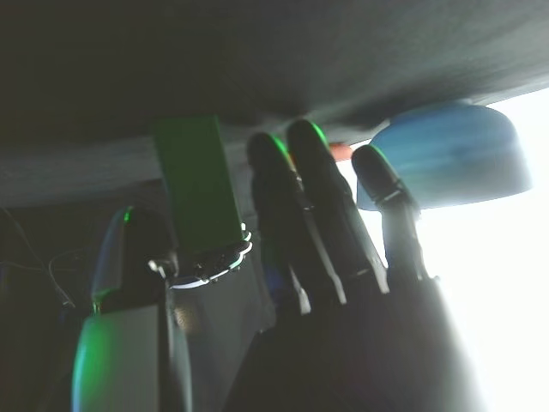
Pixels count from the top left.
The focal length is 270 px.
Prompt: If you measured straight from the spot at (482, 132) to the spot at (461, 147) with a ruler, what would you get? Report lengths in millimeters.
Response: Approximately 18 mm.

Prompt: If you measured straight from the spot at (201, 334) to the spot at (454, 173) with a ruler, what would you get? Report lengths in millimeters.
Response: Approximately 726 mm.

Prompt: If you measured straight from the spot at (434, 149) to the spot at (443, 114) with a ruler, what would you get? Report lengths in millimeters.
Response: Approximately 30 mm.

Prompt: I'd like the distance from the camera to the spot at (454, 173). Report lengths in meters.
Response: It's 0.18 m away.

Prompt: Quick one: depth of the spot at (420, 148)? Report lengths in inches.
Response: The spot at (420, 148) sits about 8 in away.

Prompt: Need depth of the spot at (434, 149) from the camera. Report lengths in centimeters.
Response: That's 19 cm.

